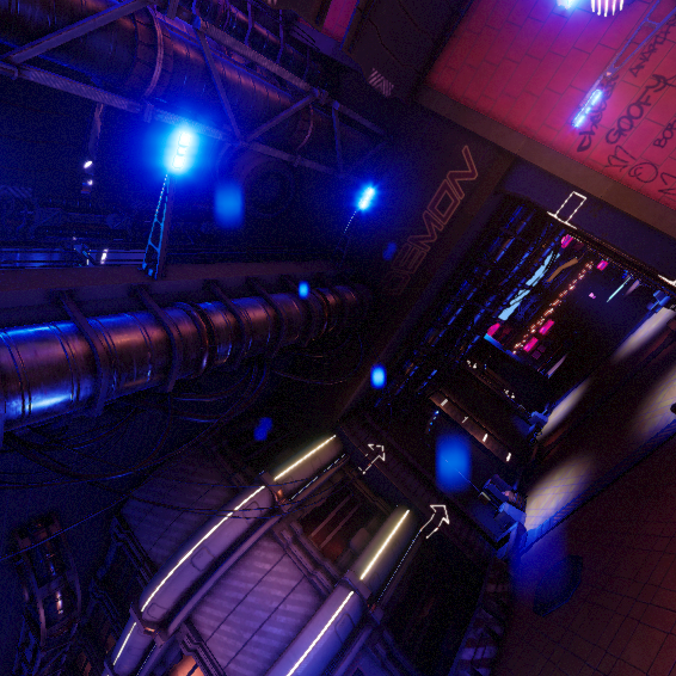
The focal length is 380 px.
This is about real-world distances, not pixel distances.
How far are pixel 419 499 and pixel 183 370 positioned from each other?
13580 mm

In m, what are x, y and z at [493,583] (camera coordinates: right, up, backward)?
(5.69, -8.94, -14.27)

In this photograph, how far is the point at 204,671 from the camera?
13.4m

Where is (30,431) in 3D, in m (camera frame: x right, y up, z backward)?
(-7.12, -2.16, -8.87)

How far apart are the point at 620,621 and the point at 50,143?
19505 millimetres

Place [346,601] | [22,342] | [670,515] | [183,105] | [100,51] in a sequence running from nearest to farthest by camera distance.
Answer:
[22,342] → [100,51] → [183,105] → [670,515] → [346,601]

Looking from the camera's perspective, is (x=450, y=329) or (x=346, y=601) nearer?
(x=346, y=601)

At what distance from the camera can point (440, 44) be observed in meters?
11.3

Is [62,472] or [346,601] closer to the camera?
[62,472]

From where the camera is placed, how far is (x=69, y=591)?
12.1 metres

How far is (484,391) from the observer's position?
104 feet

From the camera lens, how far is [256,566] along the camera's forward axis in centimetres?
1375

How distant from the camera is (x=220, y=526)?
44.1 feet

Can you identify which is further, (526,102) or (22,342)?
(526,102)

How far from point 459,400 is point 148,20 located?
26.7m

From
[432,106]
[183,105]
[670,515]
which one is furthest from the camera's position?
[432,106]

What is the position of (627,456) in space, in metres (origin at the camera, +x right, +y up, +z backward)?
(10.49, -4.28, -14.05)

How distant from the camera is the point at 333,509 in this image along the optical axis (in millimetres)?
17057

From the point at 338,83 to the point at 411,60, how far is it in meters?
6.10

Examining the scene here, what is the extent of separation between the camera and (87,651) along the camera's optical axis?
19644 mm

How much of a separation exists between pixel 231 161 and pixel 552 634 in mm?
19872

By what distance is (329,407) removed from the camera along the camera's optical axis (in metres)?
18.6

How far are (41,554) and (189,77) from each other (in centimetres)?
1393
